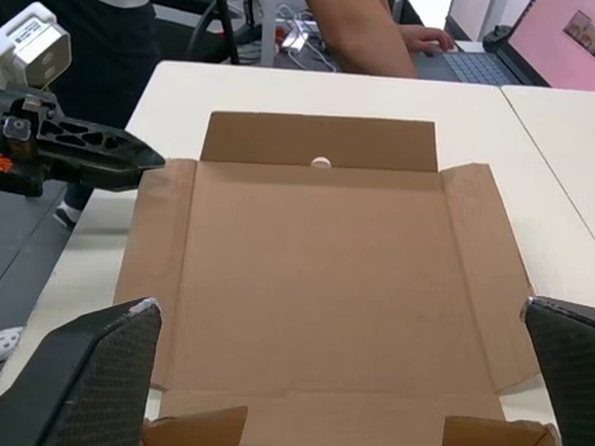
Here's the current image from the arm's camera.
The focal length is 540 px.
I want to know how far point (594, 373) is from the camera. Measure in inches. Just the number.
3.0
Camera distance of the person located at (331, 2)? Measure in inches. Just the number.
29.1
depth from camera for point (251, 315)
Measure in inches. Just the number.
12.5
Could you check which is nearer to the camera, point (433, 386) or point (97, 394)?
point (97, 394)
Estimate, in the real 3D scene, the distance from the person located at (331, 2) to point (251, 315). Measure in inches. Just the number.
21.7
